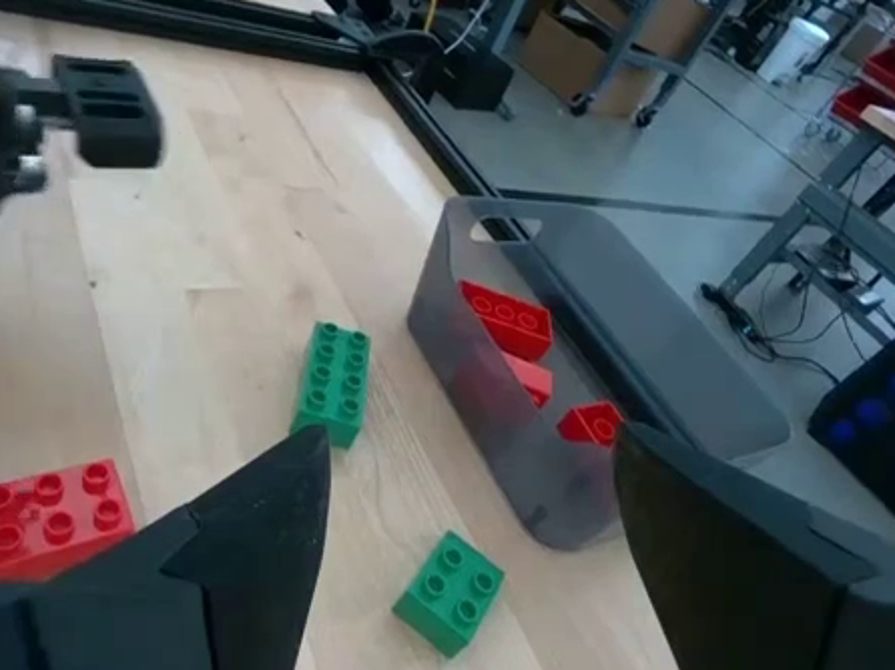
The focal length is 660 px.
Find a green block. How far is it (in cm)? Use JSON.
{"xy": [446, 602], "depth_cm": 26.1}
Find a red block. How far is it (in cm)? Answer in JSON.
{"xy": [9, 532], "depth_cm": 21.8}
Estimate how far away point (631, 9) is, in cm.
328.9
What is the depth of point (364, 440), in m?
0.329
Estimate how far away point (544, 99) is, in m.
3.404
